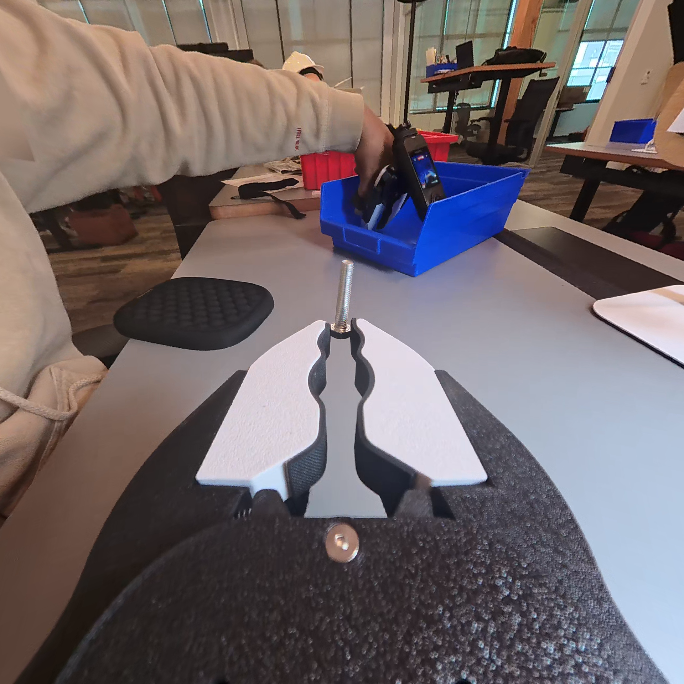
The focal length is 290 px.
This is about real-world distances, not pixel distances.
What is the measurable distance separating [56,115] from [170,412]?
302mm

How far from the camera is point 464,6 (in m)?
4.755

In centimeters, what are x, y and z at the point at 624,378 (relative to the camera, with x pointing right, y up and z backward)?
(24.8, -3.2, -25.2)

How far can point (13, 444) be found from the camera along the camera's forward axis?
0.666 ft

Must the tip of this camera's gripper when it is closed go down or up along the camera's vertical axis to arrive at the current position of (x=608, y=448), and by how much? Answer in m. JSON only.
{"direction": "down", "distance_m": 0.083}

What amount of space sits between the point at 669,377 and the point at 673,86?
2053 mm

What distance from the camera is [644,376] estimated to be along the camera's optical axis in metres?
0.252

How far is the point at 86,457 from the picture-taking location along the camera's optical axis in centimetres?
21.5

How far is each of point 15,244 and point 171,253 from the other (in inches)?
109.16

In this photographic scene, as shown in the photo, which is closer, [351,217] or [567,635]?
[567,635]

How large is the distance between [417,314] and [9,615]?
370 mm

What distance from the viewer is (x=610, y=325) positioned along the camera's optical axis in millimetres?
310

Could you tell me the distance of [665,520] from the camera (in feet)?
0.548

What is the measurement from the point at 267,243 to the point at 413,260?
0.993 ft

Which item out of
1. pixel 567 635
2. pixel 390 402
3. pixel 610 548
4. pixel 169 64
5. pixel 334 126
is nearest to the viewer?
pixel 567 635

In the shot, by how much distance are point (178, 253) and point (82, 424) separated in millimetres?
2815

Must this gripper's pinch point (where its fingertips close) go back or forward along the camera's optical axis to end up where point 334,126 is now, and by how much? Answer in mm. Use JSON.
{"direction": "forward", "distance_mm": 252}

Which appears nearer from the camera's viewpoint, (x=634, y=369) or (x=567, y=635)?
(x=567, y=635)

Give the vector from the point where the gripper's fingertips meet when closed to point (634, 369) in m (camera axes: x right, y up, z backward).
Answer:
(0.264, -0.034, -0.115)

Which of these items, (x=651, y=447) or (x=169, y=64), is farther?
(x=169, y=64)

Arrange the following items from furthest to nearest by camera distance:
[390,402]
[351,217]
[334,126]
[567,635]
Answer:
[351,217] > [334,126] > [390,402] > [567,635]

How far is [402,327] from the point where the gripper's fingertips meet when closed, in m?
0.194

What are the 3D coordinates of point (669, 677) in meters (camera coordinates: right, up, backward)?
(0.140, -0.143, -0.123)

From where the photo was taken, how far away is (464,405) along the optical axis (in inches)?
3.24

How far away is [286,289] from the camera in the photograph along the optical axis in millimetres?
407

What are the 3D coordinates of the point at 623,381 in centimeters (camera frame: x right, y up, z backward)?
(24.5, -3.4, -25.0)

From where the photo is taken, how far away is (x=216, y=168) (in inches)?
15.70
